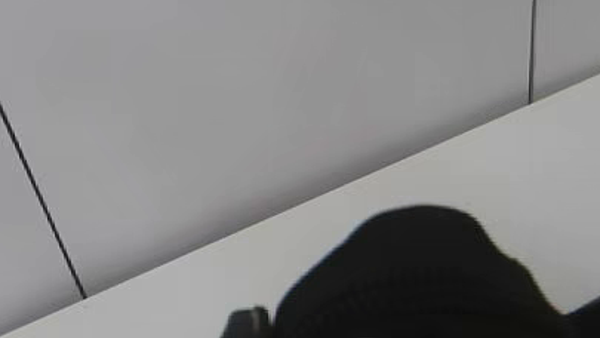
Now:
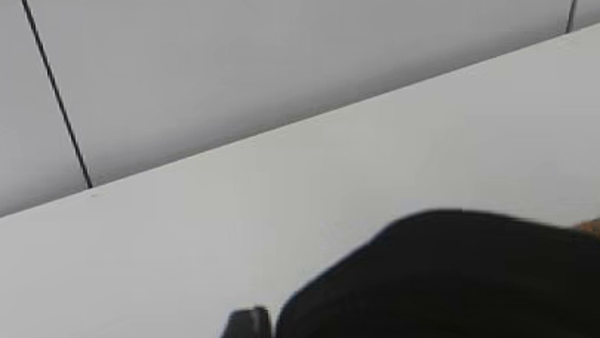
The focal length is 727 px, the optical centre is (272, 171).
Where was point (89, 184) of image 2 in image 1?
[83, 294]
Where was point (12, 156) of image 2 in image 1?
[7, 274]
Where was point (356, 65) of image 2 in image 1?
[332, 153]
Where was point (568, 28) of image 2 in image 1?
[529, 99]
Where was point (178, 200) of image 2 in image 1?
[172, 302]
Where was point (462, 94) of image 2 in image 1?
[436, 171]
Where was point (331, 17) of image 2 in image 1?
[303, 111]
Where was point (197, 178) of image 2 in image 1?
[189, 278]
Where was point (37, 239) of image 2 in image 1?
out of view
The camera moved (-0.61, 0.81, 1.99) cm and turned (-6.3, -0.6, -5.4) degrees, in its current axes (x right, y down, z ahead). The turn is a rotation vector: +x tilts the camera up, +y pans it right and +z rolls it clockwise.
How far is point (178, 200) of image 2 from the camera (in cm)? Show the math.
Same point in image 1: (172, 302)
Lens distortion: small
With the camera's turn undone = (172, 302) rotated by (6.3, 0.6, 5.4) degrees = (173, 211)
Parallax in y = 211 − 200 = 11 px
Pixels from centre = 211 − 171 = 40 px
Depth = (focal length × move down − pixels from centre × move ahead) / parallax = (727 × 0.81 − 40 × 1.99) / 11 = (588.87 − 79.6) / 11 = 509.27 / 11 = 46.3 cm
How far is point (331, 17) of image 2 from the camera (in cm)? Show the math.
Same point in image 1: (303, 111)
Lens distortion: small
With the camera's turn undone = (303, 111) rotated by (6.3, 0.6, 5.4) degrees = (321, 33)
Parallax in y = 33 − 17 = 16 px
Pixels from centre = 33 − 171 = -138 px
Depth = (focal length × move down − pixels from centre × move ahead) / parallax = (727 × 0.81 − (-138) × 1.99) / 16 = (588.87 − (-274.62)) / 16 = 863.49 / 16 = 54.0 cm
